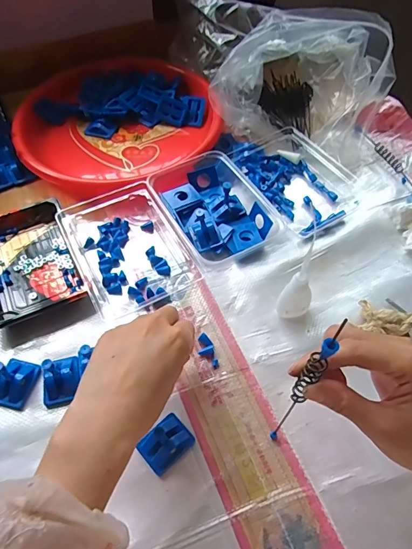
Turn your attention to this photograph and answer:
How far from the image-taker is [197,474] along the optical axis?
1.124ft

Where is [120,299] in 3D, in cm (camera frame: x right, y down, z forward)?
(-9.6, 2.8, 44.6)

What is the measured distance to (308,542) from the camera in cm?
31.1

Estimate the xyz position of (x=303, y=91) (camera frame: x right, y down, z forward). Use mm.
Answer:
(155, -290, 633)

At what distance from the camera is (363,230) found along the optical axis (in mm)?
495

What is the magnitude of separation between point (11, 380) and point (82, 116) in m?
0.43

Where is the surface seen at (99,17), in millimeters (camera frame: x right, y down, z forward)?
(-187, -452, 702)

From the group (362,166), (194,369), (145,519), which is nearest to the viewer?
(145,519)

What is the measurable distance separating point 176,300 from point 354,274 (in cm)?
20.6

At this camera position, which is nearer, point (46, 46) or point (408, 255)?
point (408, 255)

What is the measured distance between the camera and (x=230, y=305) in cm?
43.8

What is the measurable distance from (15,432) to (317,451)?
0.28 meters

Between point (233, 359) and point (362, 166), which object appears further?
point (362, 166)

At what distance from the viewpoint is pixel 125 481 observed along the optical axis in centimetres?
33.5

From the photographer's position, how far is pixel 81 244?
49.0 centimetres

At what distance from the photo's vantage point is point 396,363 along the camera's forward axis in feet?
0.83

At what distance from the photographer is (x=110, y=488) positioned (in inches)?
9.73

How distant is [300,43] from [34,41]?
45.6 cm

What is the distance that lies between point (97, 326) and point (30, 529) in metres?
0.23

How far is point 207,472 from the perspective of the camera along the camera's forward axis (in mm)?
343

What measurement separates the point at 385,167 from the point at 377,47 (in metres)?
0.17

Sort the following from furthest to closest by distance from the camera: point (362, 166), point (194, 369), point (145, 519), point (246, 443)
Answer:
point (362, 166) > point (194, 369) > point (246, 443) > point (145, 519)

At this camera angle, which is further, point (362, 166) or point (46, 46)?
point (46, 46)
